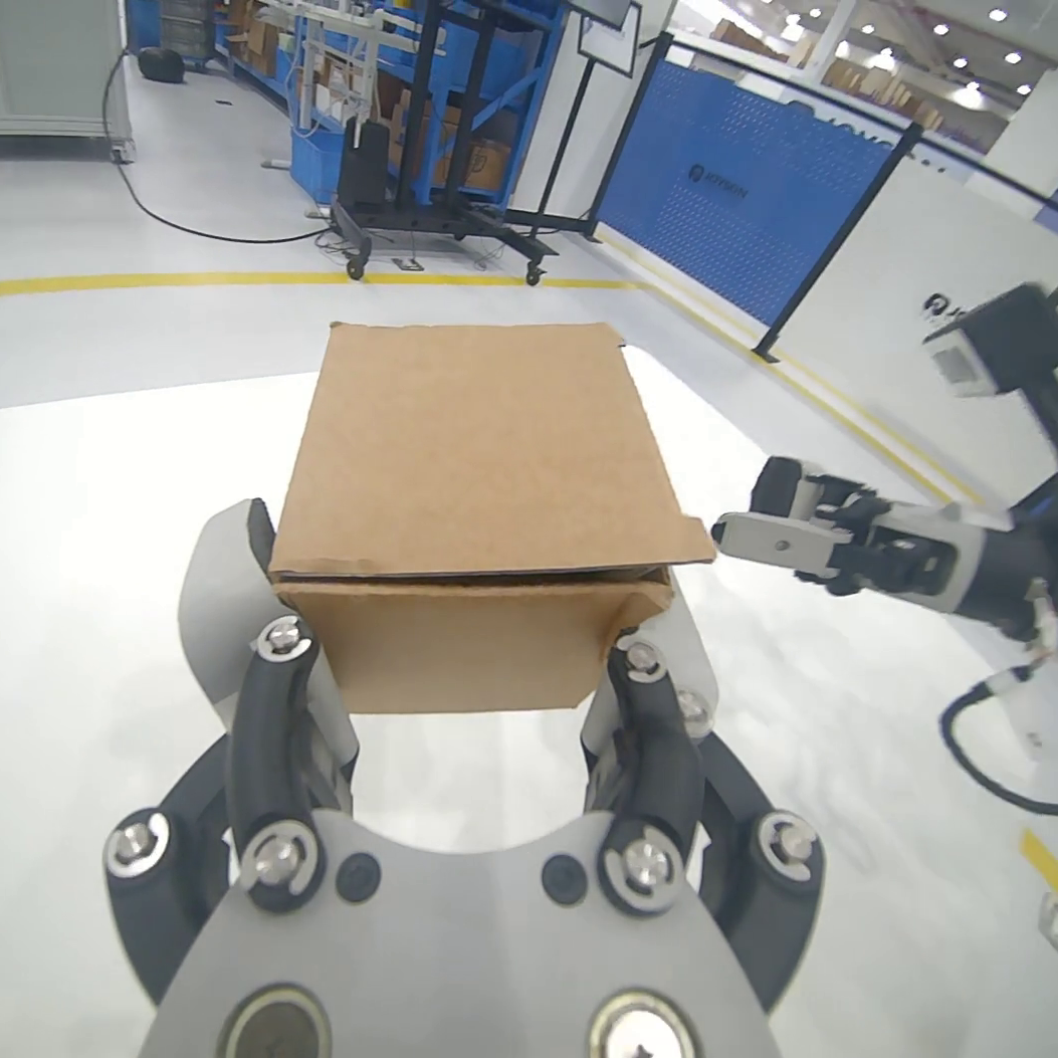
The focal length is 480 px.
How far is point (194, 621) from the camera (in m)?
0.09
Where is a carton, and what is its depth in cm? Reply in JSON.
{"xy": [469, 500], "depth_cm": 9.9}
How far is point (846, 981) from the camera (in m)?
0.22
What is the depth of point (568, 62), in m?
2.29
